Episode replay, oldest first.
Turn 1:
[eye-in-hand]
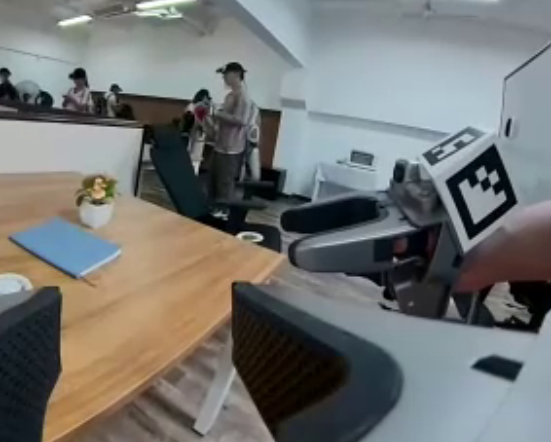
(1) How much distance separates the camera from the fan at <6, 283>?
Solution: 0.317 meters from the camera.
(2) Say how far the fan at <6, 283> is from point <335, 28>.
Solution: Looks like 5.147 meters.
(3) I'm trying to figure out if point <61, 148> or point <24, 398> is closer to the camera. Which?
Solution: That's point <24, 398>.
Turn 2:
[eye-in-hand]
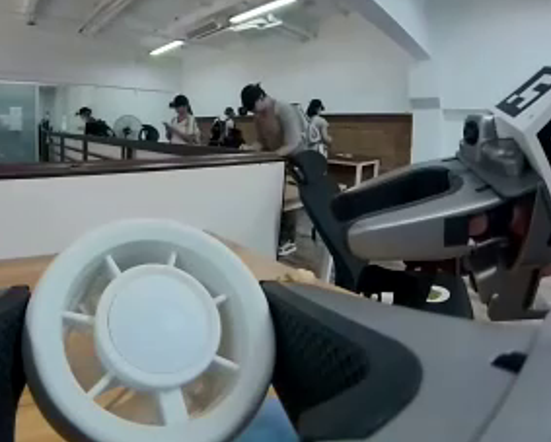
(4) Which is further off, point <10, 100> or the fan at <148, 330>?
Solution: Point <10, 100>, it's more distant.
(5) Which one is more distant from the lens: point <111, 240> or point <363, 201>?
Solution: Probably point <363, 201>.
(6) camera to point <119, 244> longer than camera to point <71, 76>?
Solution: no
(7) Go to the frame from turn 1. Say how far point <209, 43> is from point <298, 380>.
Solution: Roughly 5.746 meters.
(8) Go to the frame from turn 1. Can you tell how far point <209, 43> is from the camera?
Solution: About 4.702 meters from the camera.
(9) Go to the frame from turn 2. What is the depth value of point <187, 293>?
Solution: 0.085 meters or so.
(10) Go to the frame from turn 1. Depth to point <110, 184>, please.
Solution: Roughly 0.683 meters from the viewpoint.
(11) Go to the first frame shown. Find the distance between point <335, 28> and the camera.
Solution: The depth is 4.217 meters.
